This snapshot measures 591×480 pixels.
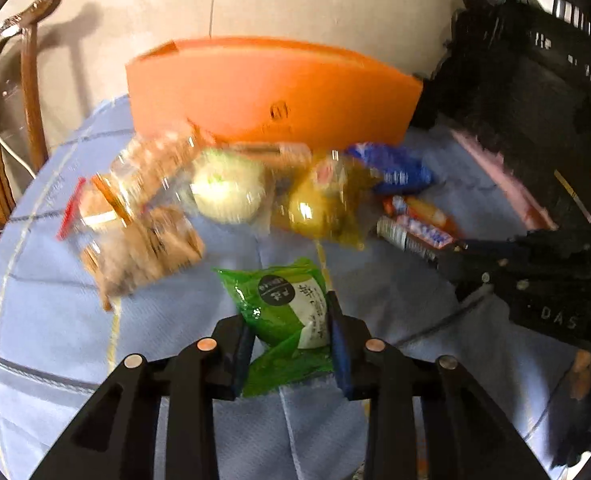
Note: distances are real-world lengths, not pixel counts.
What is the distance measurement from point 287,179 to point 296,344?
0.165m

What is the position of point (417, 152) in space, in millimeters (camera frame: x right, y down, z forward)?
(200, -142, 354)

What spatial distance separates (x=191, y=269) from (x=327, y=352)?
11.9 cm

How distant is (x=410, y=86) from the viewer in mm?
226

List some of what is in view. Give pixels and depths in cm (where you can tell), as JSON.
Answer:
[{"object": "yellow packet", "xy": [322, 210], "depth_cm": 17.9}, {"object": "desk", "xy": [53, 334]}, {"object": "pale round bun", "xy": [226, 192], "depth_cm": 17.3}, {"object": "green packet", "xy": [286, 310], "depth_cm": 9.6}, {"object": "orange box", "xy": [269, 89], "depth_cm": 21.0}]

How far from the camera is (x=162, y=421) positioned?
10.1 cm

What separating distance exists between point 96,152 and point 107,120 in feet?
0.368

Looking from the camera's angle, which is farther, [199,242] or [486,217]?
[486,217]

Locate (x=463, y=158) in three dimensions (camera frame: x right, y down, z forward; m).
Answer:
(0.334, -0.161, 0.392)

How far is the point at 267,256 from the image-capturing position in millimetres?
191

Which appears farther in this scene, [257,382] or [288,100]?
[288,100]

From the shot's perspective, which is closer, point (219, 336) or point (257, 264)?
point (219, 336)

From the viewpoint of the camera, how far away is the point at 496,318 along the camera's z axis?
0.180 meters

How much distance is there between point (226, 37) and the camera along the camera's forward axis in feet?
0.990

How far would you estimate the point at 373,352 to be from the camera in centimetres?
7.3

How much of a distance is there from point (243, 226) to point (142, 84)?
17.4 centimetres

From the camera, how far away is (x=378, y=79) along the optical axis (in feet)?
0.712

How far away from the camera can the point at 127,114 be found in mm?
309
